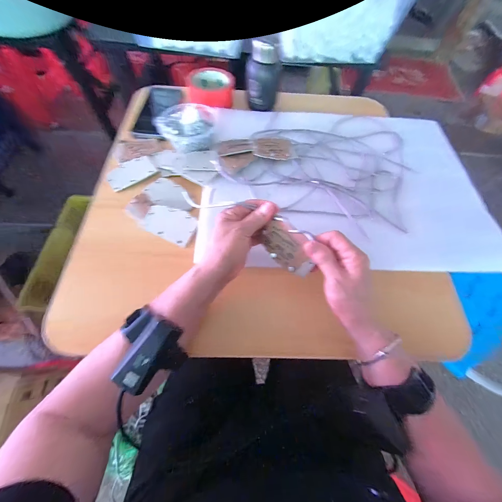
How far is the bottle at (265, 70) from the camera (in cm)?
48.3
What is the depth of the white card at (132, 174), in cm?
42.2
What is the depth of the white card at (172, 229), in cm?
37.8
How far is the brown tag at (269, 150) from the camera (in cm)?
43.9
